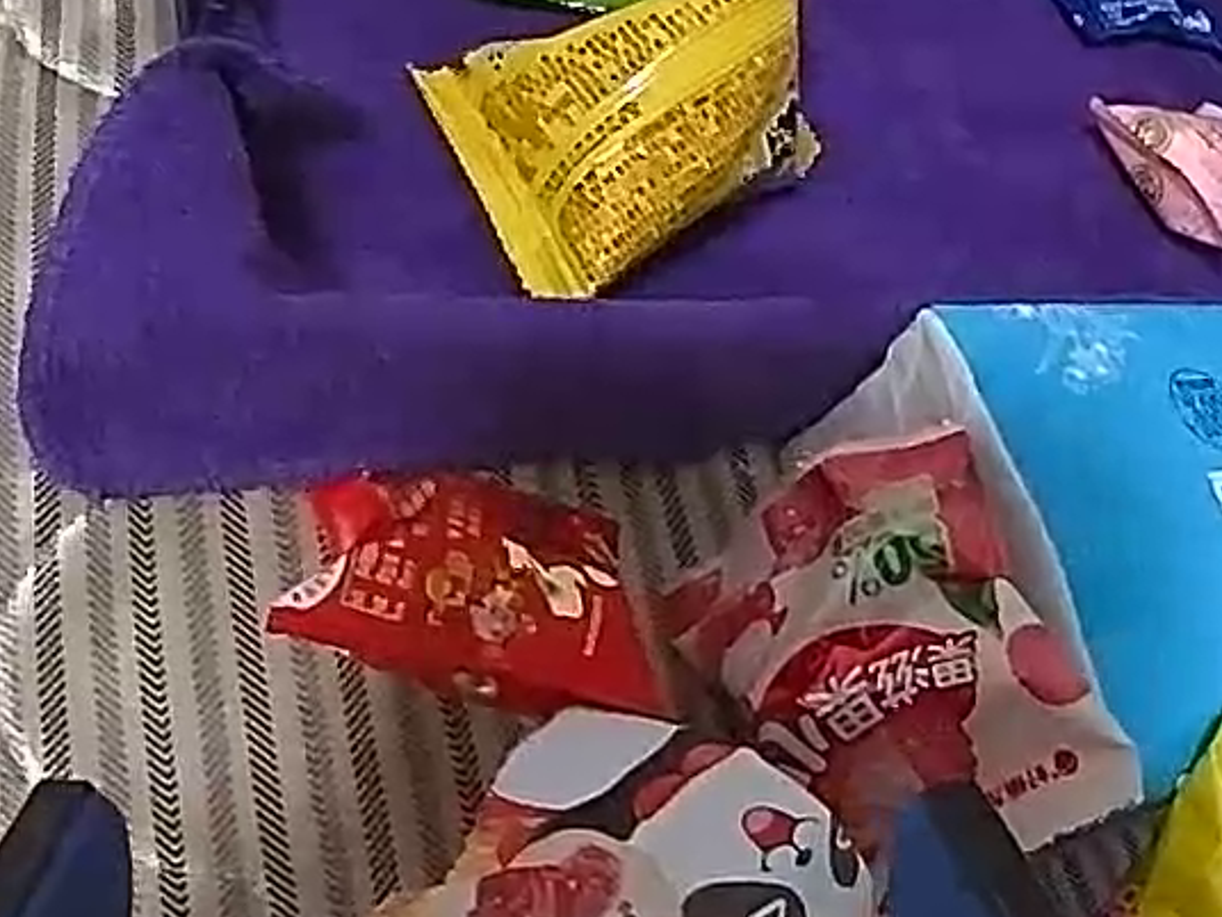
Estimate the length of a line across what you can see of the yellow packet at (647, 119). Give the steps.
Physical size ≈ 6.5 cm
Endpoints: (478, 194), (797, 53)
Size in pixels = sqrt((797 - 478)^2 + (194 - 53)^2) = 349 px
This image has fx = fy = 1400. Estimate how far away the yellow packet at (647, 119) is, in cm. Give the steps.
Depth = focal length * physical size / size in pixels = 1400 * 6.5 / 349 = 26.1 cm
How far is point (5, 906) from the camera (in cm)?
9.2
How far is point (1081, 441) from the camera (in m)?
0.21
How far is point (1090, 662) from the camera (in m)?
0.19
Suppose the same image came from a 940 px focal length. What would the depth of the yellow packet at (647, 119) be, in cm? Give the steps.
Depth = focal length * physical size / size in pixels = 940 * 6.5 / 349 = 17.5 cm
